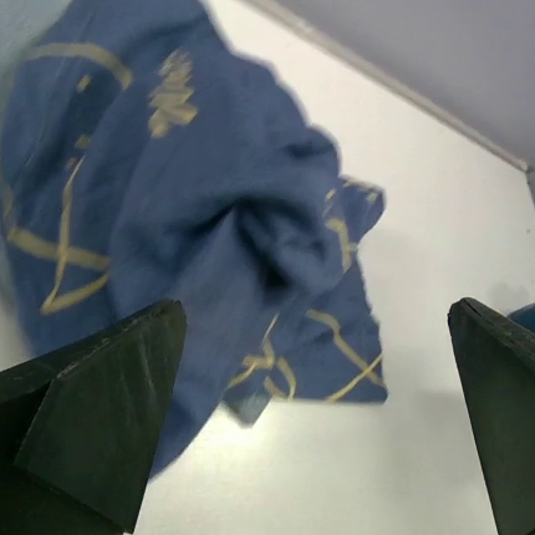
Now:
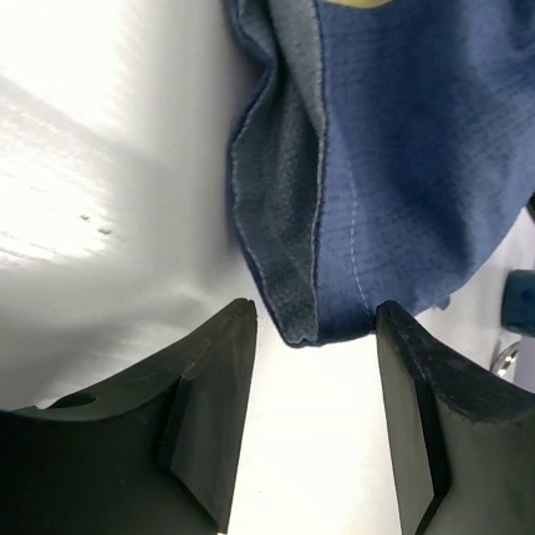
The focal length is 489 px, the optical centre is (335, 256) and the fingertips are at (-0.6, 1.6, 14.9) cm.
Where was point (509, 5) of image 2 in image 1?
[150, 260]
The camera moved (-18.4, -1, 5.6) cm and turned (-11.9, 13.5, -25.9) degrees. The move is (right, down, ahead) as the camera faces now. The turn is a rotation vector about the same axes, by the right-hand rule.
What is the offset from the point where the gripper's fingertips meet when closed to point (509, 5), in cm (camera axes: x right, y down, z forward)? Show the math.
Same point in image 1: (150, 260)
Lens distortion: small
Corrected for the turn = (150, 260) rotated by (11.9, -13.5, 25.9) degrees = (41, 29)
Shift in x = 41 - 509 = -468 px
Pixels from centre = 41 - 335 = -294 px
Depth = (focal length * move right - pixels from centre * move ahead) / shift = (489 * (-18.4) - (-294) * 5.6) / (-468) = (-8997.6 - (-1646.4)) / (-468) = -7351.2 / (-468) = 15.7 cm
Right of the camera = (x - centre x) * depth / focal length = (509 - 335) * 15.7 / 489 = 5.6 cm
Down from the camera = (y - centre y) * depth / focal length = (5 - 256) * 15.7 / 489 = -8.1 cm
Offset = (right, down, depth) - fingertips = (5.6, -8.1, 15.7) - (-0.6, 1.6, 14.9) = (6.2, -9.7, 0.8) cm
Between the fingers? no
